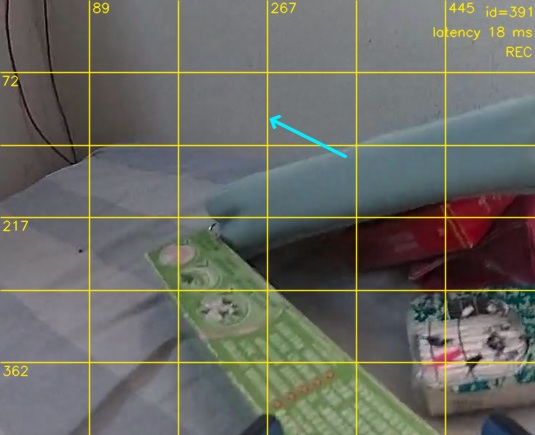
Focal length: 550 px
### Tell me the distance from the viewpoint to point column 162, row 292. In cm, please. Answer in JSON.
{"result_cm": 28.6}

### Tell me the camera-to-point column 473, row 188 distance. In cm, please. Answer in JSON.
{"result_cm": 18.7}

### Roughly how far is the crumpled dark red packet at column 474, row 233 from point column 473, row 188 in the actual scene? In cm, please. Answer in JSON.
{"result_cm": 3.2}

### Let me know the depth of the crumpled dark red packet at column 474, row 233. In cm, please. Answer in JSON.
{"result_cm": 21.2}

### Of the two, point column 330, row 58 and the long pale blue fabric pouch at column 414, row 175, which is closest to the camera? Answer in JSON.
{"result": "long pale blue fabric pouch at column 414, row 175"}

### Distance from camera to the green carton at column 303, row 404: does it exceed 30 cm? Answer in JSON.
{"result": false}

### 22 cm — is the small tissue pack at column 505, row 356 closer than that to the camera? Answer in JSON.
{"result": true}

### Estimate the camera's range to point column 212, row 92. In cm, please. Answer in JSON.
{"result_cm": 45.8}

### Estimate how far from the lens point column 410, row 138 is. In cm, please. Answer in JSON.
{"result_cm": 19.9}

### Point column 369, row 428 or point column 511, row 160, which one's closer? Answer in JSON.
{"result": "point column 369, row 428"}

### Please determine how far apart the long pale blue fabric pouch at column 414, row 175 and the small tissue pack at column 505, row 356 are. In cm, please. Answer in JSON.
{"result_cm": 7.4}

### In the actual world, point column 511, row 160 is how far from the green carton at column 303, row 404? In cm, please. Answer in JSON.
{"result_cm": 10.8}

